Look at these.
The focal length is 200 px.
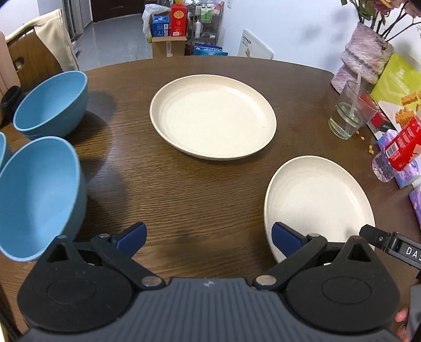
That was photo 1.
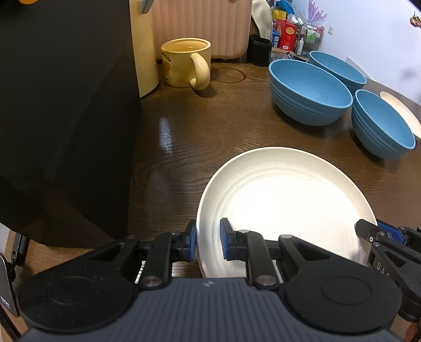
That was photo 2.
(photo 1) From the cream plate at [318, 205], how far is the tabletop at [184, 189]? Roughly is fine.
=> 19 cm.
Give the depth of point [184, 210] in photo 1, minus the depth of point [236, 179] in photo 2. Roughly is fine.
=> 3 cm.
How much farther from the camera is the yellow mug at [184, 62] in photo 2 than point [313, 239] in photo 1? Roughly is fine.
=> 21 cm.
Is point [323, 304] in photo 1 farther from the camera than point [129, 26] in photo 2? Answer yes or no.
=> No.
